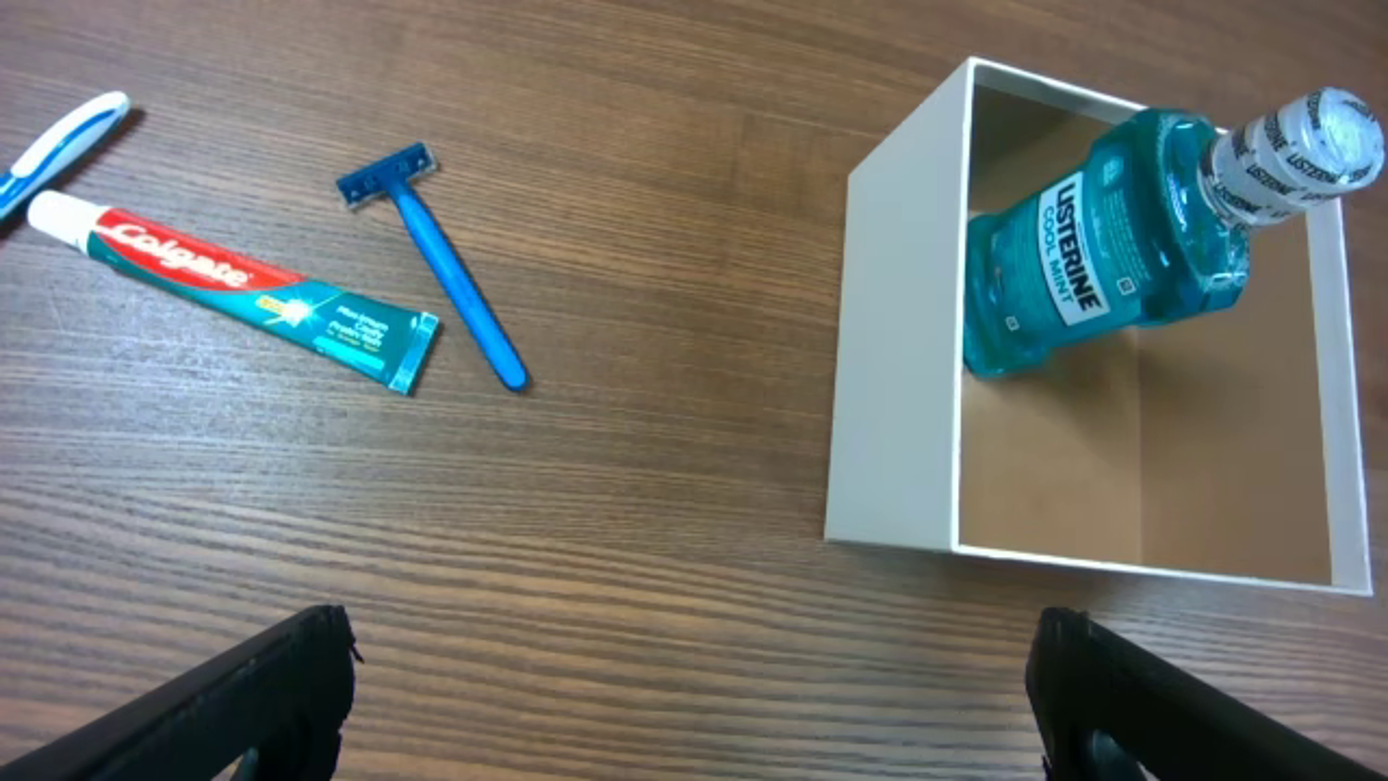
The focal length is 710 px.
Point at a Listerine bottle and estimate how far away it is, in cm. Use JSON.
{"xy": [1115, 252], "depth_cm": 24.9}
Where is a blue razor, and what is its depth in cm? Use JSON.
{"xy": [382, 181], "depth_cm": 29.4}
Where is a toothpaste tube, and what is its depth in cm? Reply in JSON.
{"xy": [363, 333], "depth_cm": 28.1}
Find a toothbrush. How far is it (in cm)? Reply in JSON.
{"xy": [66, 142], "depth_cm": 26.9}
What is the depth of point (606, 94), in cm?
33.7
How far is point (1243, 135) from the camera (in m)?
0.208
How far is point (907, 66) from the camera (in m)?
0.384
